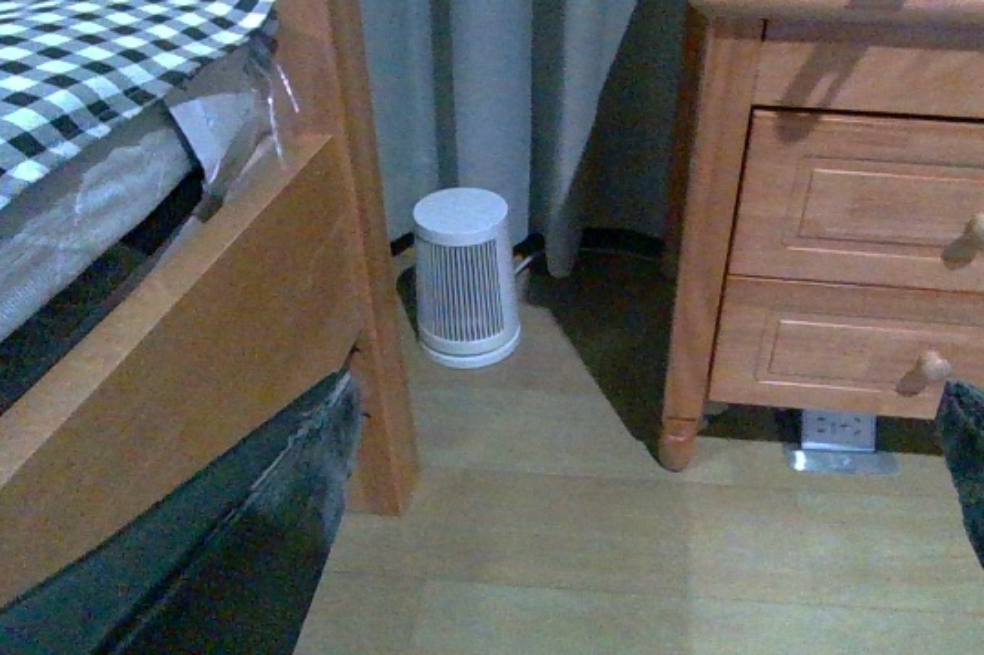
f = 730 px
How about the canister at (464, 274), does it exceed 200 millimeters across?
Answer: no
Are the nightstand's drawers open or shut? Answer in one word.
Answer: Shut
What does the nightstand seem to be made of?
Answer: It seems to be made of wood.
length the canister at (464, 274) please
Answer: ~221 millimeters
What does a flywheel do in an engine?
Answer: It stores rotational energy to keep the engine turning smoothly.
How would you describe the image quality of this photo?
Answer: Grainy and slightly blurry
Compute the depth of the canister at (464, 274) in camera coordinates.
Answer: ~843 millimeters
